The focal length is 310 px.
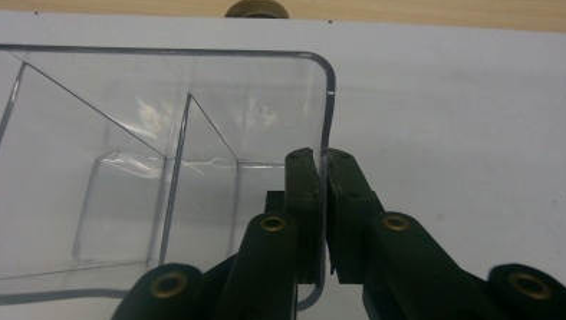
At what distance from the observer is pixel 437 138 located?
17.5 centimetres

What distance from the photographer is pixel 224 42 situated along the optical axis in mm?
201

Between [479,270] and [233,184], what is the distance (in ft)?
0.45

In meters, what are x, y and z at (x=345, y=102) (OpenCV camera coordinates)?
(0.037, -0.034, 0.184)

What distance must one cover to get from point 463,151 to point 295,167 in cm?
12.4

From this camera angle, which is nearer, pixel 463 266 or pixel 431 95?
pixel 463 266

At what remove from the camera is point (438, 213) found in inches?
6.44

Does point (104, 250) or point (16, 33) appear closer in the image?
point (104, 250)

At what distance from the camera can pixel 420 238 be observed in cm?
6.5

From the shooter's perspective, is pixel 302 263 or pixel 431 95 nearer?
pixel 302 263

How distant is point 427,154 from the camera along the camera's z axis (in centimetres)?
17.3

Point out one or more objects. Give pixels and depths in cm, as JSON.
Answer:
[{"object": "box", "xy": [158, 171], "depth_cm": 18.3}]

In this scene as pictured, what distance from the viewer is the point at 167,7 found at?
0.23 metres

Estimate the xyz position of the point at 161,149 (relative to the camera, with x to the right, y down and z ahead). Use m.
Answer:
(-0.071, -0.006, 0.184)

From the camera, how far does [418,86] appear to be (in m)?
0.18

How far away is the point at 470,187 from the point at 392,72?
0.08 metres

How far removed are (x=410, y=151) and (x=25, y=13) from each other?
0.888 ft

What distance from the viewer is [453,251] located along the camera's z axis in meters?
0.16
